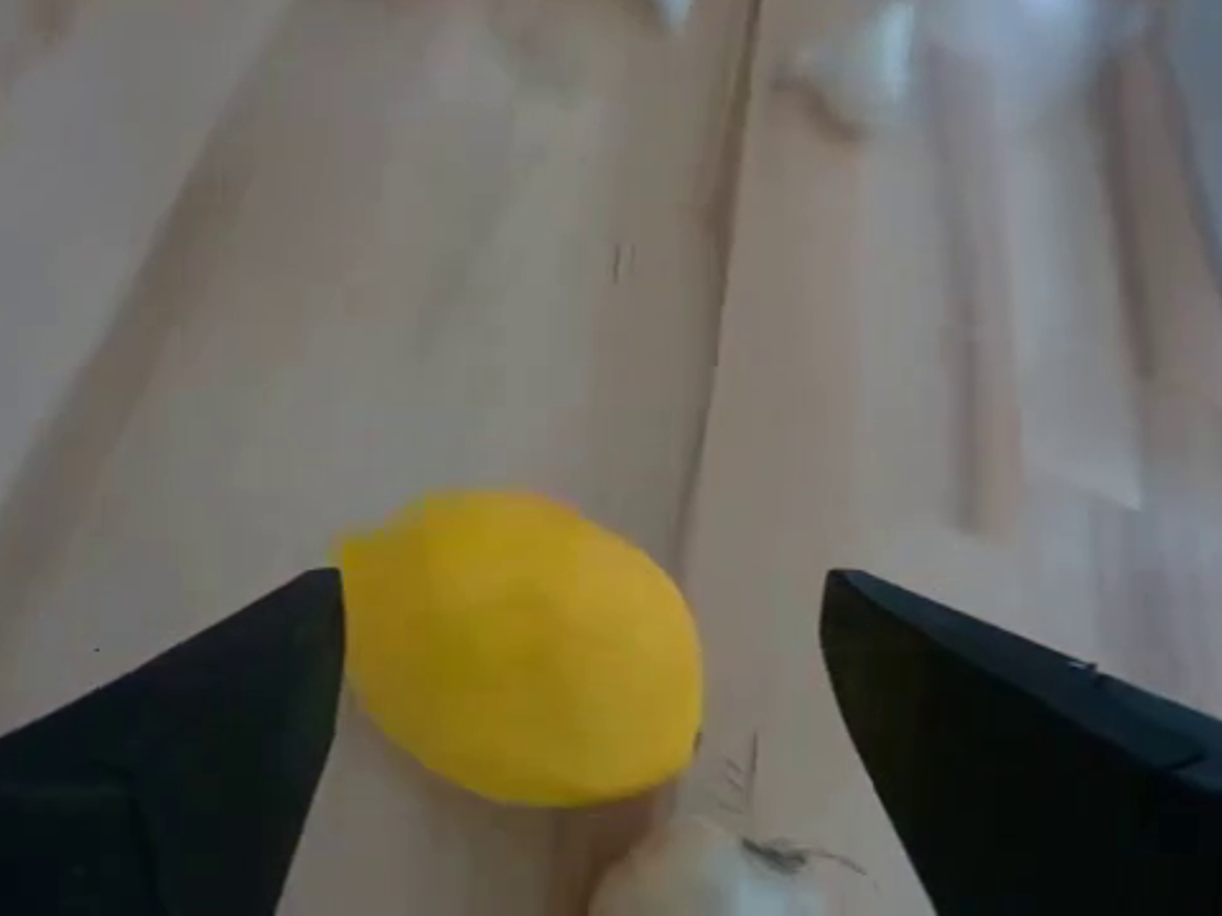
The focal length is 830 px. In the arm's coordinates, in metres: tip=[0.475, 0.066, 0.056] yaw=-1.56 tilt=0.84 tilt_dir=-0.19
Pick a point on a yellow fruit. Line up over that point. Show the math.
Yellow fruit: at (520, 622)
Going straight down, the gripper lands at: (554, 643)
Error right in the picture ≈ -0.006 m
Error up in the picture ≈ 0.003 m
Picture right, in the arm's axes = (cos(yaw), sin(yaw)) = (cos(-1.56), sin(-1.56)) = (0.011, -1.000)
Picture up, in the arm's axes = (-sin(yaw), cos(yaw)) = (1.000, 0.011)
Move = error right × picture right + error up × picture up = -0.006 × (0.011, -1.000) + 0.003 × (1.000, 0.011) = (0.003, 0.006) m
Target = tip + move = (0.475, 0.066) + (0.003, 0.006) = (0.478, 0.072) m
Length of the move = √(0.003² + 0.006²) = 0.007 m
Lined up already (within 0.02 m)? 0.007 < 0.02, so yes
